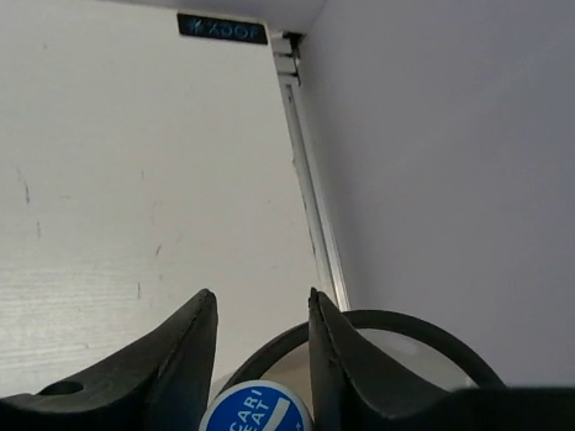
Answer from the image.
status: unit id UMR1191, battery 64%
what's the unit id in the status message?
UMR1191
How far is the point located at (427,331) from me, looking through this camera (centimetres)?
25.3 cm
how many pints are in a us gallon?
there are 8 pints in a us gallon.
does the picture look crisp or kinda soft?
kinda soft and grainy
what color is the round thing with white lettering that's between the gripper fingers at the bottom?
blue
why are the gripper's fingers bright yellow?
they're not, they're black
